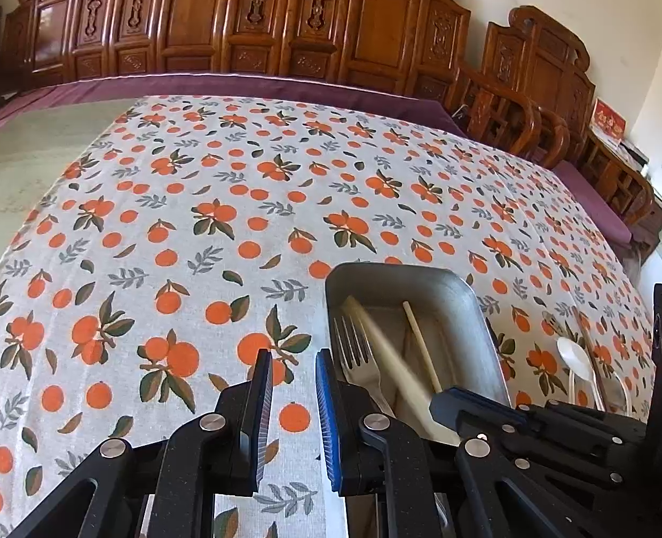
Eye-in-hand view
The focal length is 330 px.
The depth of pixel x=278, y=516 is 15.6cm.
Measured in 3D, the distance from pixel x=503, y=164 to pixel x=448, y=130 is 41.8cm.
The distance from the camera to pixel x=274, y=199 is 35.3cm.
